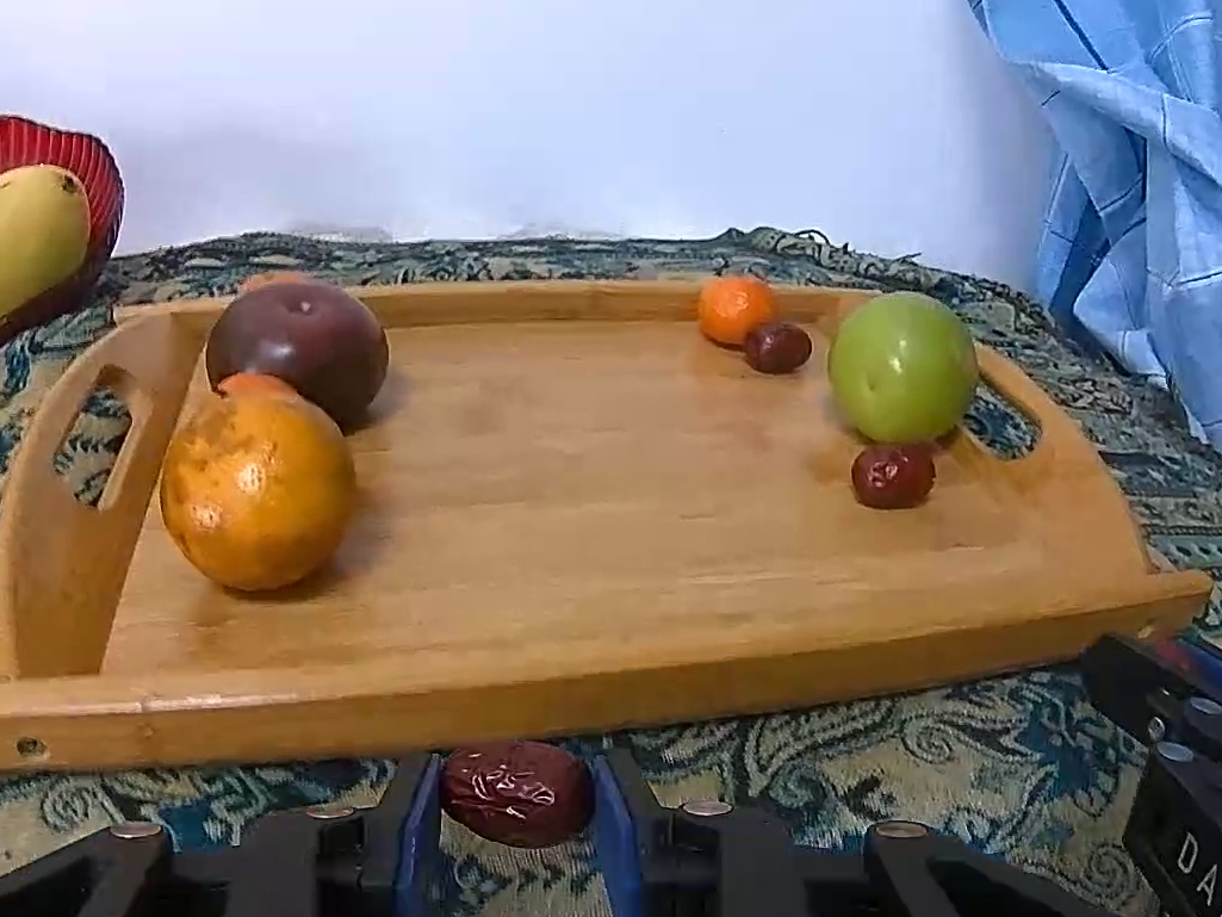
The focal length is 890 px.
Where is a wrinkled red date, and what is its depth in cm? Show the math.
Pixel: (515, 792)
Endpoints: (516, 742), (516, 846)
Span in pixels = 846 − 742 = 104 px
Physical span ≈ 1.7 cm
Distance = focal length × physical span ÷ span in pixels = 890 × 1.7 ÷ 104 = 14.5 cm
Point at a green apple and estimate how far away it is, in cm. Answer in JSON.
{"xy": [899, 351], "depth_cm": 29.5}
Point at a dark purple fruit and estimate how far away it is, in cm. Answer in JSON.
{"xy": [310, 334], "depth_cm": 29.1}
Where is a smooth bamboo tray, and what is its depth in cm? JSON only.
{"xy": [601, 528], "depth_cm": 27.2}
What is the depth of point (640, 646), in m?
0.20
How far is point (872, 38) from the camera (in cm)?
60.7
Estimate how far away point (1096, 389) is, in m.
0.43
